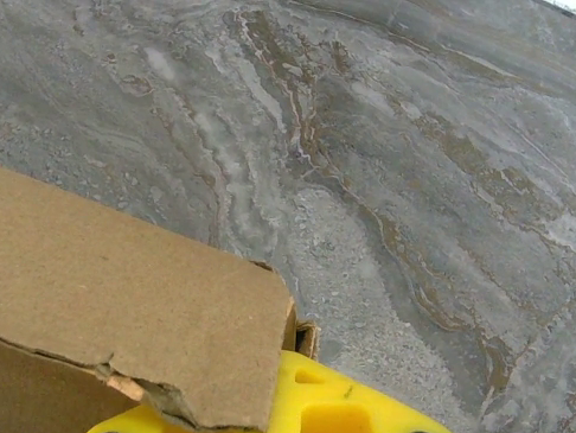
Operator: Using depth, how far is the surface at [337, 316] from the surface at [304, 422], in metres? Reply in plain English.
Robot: Measured in 3D, the distance from the surface at [337, 316] to the surface at [304, 422] is 0.206 m.
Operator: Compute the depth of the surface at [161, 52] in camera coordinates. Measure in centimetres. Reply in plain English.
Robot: The camera sees the surface at [161, 52] at a depth of 32.5 cm.
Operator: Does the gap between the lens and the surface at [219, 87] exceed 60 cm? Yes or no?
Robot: No.
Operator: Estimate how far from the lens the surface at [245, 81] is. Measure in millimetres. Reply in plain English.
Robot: The camera is separated from the surface at [245, 81] by 331 mm.
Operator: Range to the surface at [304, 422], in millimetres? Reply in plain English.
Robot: In this image, the depth of the surface at [304, 422] is roughly 71 mm.
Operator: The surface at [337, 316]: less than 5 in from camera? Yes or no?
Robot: No.
